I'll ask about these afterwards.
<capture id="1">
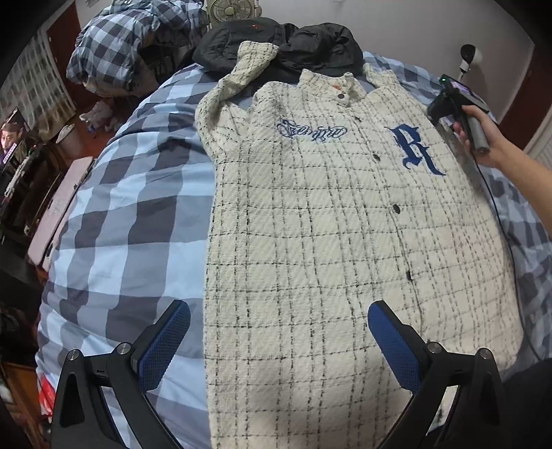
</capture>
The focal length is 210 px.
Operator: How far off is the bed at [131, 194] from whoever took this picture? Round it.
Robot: 30 cm
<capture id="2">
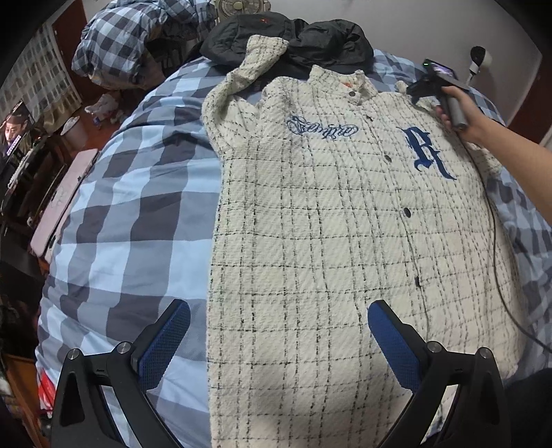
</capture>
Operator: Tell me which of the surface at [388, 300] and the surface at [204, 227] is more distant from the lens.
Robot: The surface at [204, 227]
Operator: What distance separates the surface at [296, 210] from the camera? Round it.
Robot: 25 cm
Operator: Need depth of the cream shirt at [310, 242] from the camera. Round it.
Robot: 24 cm
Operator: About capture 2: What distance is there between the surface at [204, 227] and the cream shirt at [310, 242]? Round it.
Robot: 13 cm
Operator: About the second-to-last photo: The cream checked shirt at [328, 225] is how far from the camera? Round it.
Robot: 26 cm
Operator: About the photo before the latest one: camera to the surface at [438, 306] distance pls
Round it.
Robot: 21 cm
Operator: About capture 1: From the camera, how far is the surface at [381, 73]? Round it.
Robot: 47 cm
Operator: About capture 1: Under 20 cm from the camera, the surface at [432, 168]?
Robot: No
